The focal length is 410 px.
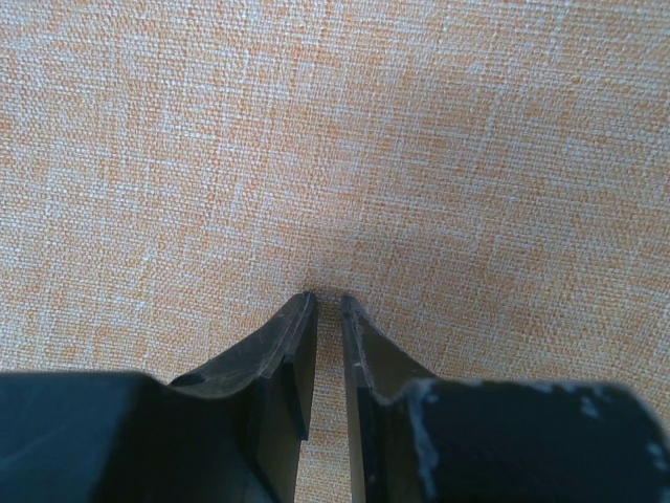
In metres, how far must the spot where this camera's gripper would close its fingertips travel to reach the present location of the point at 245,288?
0.030

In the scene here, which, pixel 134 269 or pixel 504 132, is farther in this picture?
pixel 134 269

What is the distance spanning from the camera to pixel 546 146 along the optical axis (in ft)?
0.408

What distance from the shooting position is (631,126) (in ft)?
0.391

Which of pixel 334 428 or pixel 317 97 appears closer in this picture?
pixel 317 97

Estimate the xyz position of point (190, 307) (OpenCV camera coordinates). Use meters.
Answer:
(-0.057, 0.020, 0.155)

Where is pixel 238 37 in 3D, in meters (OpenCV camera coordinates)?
(-0.033, -0.070, 0.130)

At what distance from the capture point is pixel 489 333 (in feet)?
0.464

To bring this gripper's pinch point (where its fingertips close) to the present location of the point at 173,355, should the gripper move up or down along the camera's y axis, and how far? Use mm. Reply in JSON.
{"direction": "down", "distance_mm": 23}

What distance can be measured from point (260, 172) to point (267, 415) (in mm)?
92

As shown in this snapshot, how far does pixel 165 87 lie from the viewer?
0.452 feet

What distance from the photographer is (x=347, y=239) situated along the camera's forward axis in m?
0.141

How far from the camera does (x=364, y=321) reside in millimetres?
111

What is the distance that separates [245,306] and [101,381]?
0.120 metres

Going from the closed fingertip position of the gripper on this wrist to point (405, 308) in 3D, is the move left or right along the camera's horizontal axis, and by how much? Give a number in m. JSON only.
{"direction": "right", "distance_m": 0.028}

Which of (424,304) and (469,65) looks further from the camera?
(424,304)

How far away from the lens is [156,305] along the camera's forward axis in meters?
0.157

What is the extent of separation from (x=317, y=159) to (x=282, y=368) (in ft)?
0.246

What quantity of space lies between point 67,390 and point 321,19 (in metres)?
0.126

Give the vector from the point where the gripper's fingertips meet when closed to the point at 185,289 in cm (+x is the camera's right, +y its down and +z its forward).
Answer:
(-5.3, -0.3, 0.4)

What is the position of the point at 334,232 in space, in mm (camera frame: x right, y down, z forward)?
(-2, -8, 141)

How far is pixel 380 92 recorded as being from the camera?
128 mm

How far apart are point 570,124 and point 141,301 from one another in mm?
160

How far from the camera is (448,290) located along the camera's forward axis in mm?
140

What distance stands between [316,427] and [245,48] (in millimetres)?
138
